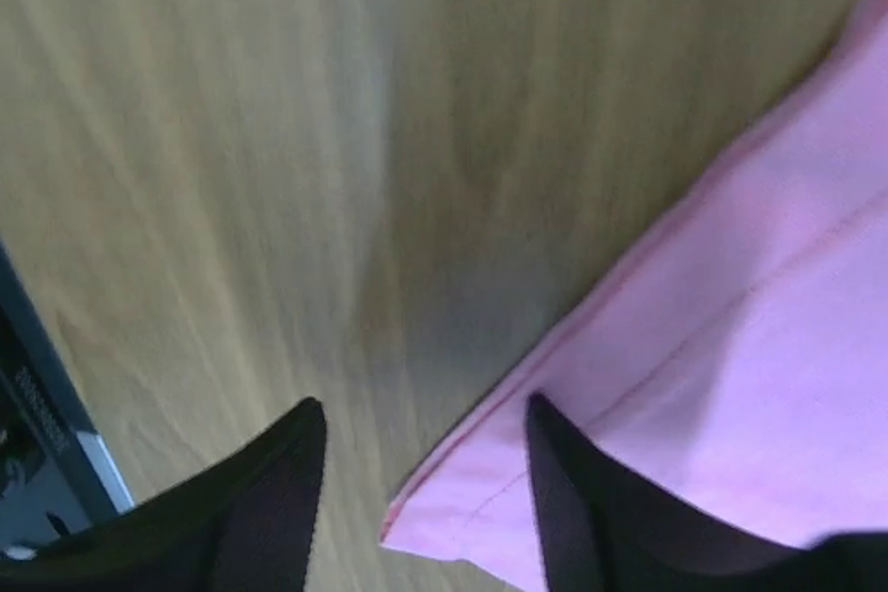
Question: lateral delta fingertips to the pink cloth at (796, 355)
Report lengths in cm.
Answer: 6.5 right

